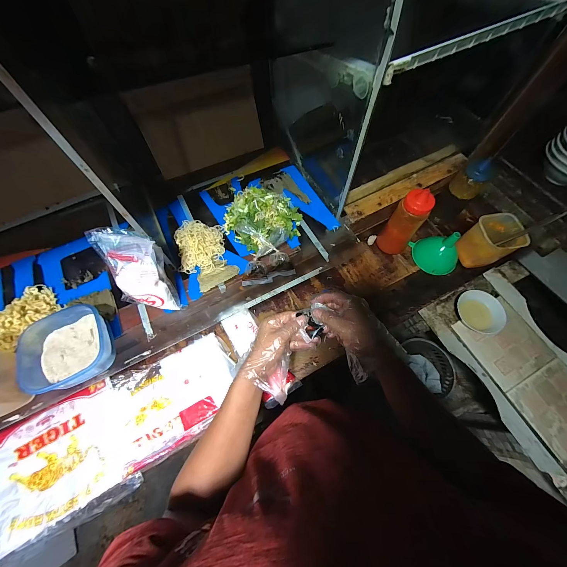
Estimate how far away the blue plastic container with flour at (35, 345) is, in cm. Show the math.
Edge pixels: (16, 379), (112, 336)
Actual size ≈ 17.6 cm
Apparent size = √((112 - 16)² + (379 - 336)²) = 105 px
Focal length ≈ 250 px
Depth = focal length × actual size / apparent size = 250 × 17.6 / 105 = 41.9 cm
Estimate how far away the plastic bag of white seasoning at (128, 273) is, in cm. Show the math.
Edge pixels: (85, 233), (180, 309)
Actual size ≈ 20.2 cm
Apparent size = √((180 - 85)² + (309 - 233)²) = 122 px
Depth = focal length × actual size / apparent size = 250 × 20.2 / 122 = 41.4 cm
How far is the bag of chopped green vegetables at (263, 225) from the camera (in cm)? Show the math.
Edge pixels: (237, 192), (297, 236)
Actual size ≈ 16.0 cm
Apparent size = √((297 - 237)² + (236 - 192)²) = 74 px
Depth = focal length × actual size / apparent size = 250 × 16.0 / 74 = 54.1 cm
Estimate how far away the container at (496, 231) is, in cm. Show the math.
Edge pixels: (457, 256), (522, 224)
Actual size ≈ 18.0 cm
Apparent size = √((522 - 457)² + (256 - 224)²) = 72 px
Depth = focal length × actual size / apparent size = 250 × 18.0 / 72 = 62.5 cm
